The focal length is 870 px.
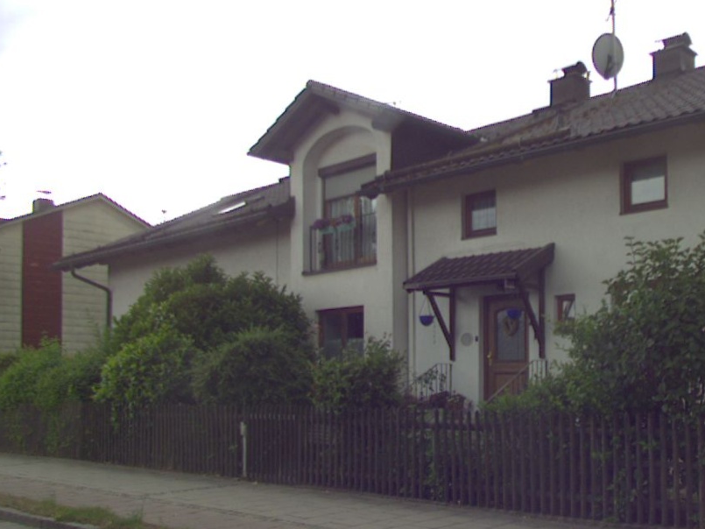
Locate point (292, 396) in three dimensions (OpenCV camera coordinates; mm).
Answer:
(-886, 1908, 13042)

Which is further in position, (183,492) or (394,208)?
(394,208)

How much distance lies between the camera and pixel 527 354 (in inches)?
558

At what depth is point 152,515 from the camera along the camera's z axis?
9.40 m

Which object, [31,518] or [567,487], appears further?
[31,518]

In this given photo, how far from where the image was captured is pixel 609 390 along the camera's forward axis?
799cm

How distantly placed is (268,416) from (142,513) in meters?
3.11

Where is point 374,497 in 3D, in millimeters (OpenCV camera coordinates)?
(257, 2635, 9969)

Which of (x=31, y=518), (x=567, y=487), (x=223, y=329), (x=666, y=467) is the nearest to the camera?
(x=666, y=467)

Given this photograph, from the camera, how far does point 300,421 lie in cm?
1121

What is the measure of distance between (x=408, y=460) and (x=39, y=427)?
9.65 metres

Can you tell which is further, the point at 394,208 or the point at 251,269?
the point at 251,269

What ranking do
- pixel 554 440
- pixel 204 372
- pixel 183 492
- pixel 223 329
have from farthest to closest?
pixel 223 329 > pixel 204 372 > pixel 183 492 > pixel 554 440

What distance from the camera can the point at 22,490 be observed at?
11.9 meters

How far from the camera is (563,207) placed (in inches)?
541

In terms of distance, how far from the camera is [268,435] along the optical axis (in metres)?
12.5

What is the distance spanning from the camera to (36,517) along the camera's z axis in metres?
9.44

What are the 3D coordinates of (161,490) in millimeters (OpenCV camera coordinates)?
(-2464, 2859, 11397)

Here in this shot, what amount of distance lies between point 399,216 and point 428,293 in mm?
1985

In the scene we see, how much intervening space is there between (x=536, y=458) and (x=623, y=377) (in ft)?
4.17

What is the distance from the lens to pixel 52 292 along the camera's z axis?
34.7 metres

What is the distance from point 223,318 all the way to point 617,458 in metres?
9.30

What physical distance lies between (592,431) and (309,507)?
3.33 meters
